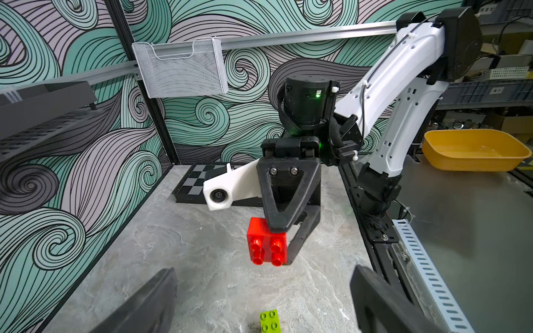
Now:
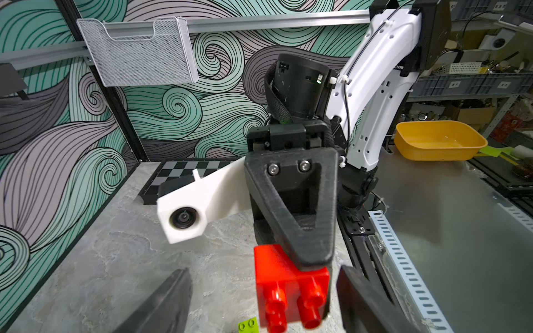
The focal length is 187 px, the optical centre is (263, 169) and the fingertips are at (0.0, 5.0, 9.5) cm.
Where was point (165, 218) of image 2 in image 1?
[207, 194]
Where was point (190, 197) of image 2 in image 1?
[222, 183]
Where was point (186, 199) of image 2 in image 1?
[220, 184]
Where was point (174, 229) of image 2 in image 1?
[212, 202]
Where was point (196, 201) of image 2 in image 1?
[226, 185]
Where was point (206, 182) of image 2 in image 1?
[233, 174]
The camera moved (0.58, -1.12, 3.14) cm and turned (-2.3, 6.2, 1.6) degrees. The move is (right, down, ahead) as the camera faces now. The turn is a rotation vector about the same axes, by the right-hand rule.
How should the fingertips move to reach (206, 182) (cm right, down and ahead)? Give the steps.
Match in image 1: (233, 174)
Lens distortion: small
With the camera's turn undone = (233, 174) rotated by (2.3, -6.2, -1.6) degrees = (212, 168)
Disparity in y = 168 − 182 = -14 px
Pixels from centre = 168 − 169 = -1 px
Depth = (focal length × move down − pixels from centre × move ahead) ÷ disparity = (187 × (-1.12) − (-1) × 3.14) ÷ (-14) = (-209.44 − (-3.14)) ÷ (-14) = -206.3 ÷ (-14) = 14.7 cm
Right of the camera = (x − centre x) × depth ÷ focal length = (206 − 263) × 14.7 ÷ 187 = -4.5 cm
Down from the camera = (y − centre y) × depth ÷ focal length = (182 − 169) × 14.7 ÷ 187 = 1.0 cm
Offset = (right, down, depth) − fingertips = (-4.5, 1.0, 14.7) − (0.0, 5.0, 9.5) = (-4.5, -4.0, 5.2) cm
Would closing now pinch that exact spot? no
